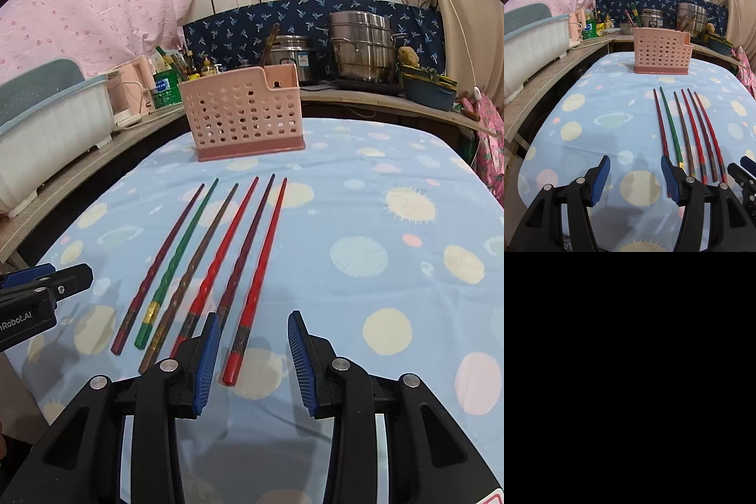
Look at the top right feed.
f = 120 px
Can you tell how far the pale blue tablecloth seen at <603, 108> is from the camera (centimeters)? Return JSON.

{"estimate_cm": 24.7}

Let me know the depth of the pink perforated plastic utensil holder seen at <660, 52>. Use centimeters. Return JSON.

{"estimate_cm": 28.9}

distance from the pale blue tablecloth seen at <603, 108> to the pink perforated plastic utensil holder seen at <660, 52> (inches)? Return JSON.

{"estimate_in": 9.1}

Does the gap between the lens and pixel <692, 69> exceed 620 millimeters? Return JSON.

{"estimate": false}

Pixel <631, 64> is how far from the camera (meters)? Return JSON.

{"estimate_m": 0.391}

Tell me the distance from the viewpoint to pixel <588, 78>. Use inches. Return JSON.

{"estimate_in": 13.3}

